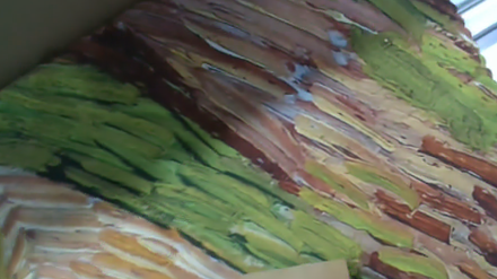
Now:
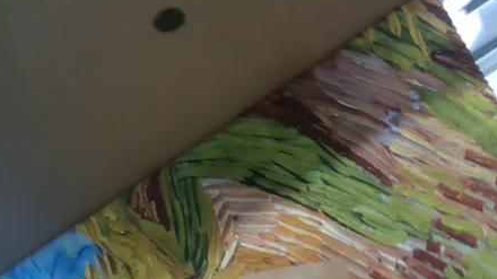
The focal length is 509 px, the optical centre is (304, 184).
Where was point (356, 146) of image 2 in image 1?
[238, 122]
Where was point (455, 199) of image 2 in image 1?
[404, 220]
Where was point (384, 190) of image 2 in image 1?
[284, 199]
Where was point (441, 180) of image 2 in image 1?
[380, 186]
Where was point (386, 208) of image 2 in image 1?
[287, 229]
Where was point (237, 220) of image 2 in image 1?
[34, 239]
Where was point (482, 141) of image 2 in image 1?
[452, 123]
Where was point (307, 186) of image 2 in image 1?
[153, 187]
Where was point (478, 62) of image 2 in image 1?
out of view
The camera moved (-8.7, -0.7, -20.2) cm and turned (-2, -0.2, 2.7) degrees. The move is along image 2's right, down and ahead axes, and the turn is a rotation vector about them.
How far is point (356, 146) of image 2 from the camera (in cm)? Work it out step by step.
Match in image 1: (238, 122)
Lens distortion: small
With the camera's turn undone = (238, 122) rotated by (2, 0.2, -2.7) degrees = (236, 107)
Shift in x = 236 - 356 = -120 px
Pixels from centre = 236 - 304 = -68 px
Depth = (focal length * move right - pixels from centre * move ahead) / shift = (509 * (-8.7) - (-68) * (-20.2)) / (-120) = (-4428.3 - 1373.6) / (-120) = -5801.9 / (-120) = 48.3 cm
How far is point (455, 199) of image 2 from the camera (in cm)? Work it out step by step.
Match in image 1: (404, 220)
Lens distortion: small
With the camera's turn undone = (404, 220) rotated by (2, 0.2, -2.7) degrees = (407, 197)
Shift in x = 407 - 455 = -48 px
Pixels from centre = 407 - 304 = 103 px
Depth = (focal length * move right - pixels from centre * move ahead) / shift = (509 * (-8.7) - 103 * (-20.2)) / (-48) = (-4428.3 - (-2080.6)) / (-48) = -2347.7 / (-48) = 48.9 cm
